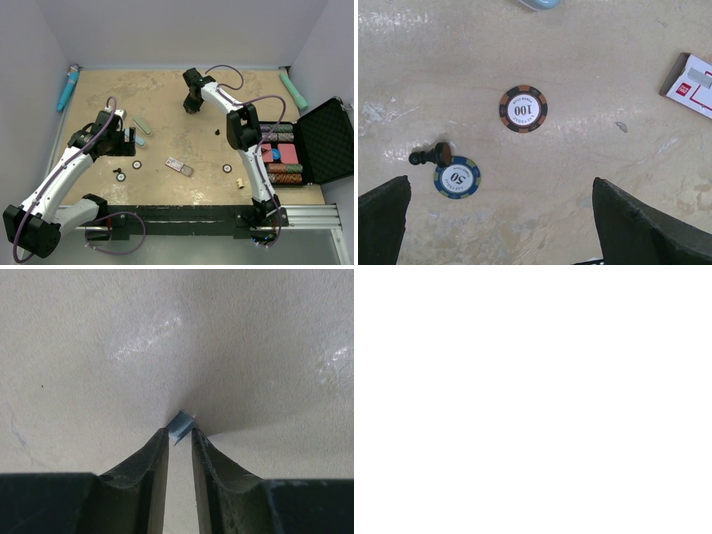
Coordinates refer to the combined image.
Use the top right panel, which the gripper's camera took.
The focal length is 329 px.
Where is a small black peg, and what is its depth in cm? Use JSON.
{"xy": [429, 152], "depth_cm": 26.3}
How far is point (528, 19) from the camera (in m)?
0.251
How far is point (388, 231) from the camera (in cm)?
12.1
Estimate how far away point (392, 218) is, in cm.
12.6
